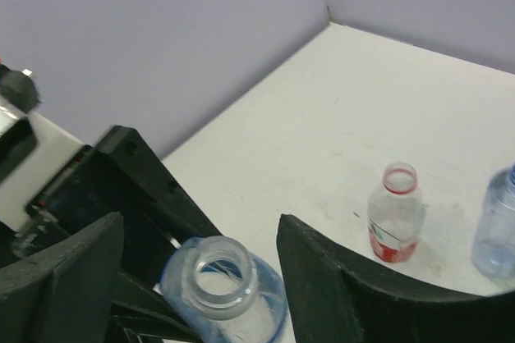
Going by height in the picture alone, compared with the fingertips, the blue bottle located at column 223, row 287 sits lower.
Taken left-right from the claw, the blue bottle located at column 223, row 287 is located 1 centimetre right.
